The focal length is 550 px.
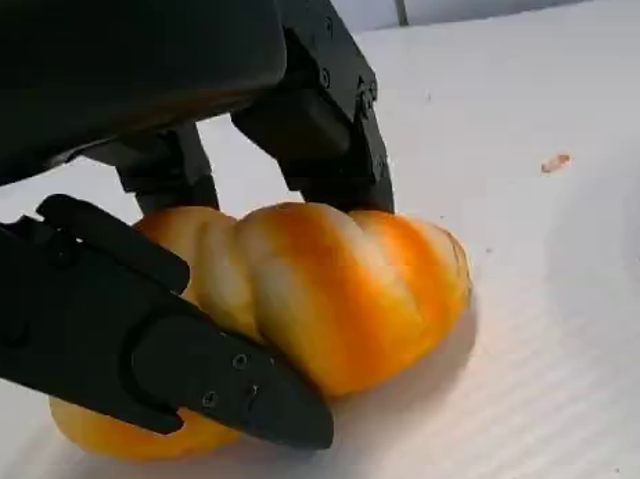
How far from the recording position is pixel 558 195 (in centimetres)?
20.2

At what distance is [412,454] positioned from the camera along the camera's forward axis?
13.0 cm

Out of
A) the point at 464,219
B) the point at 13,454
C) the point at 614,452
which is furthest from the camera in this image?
the point at 464,219

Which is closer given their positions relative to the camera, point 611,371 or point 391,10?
point 611,371

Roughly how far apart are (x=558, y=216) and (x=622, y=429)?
0.086 meters

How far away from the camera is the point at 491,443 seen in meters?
0.128

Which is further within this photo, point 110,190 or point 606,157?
point 110,190

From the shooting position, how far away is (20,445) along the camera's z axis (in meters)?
0.162

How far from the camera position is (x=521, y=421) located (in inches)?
5.17

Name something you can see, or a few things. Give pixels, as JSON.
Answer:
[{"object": "orange-and-white twisted bread loaf", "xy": [316, 305]}]

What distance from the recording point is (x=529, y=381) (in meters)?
0.140

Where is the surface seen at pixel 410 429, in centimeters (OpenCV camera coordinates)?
(2.2, 4.7, 13.6)

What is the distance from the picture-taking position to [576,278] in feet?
0.544

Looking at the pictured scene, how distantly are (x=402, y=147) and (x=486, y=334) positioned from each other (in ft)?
0.424

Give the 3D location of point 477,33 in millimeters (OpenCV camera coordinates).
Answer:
(111, -146, 386)

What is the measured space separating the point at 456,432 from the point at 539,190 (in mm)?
110

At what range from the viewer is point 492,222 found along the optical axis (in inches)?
7.76
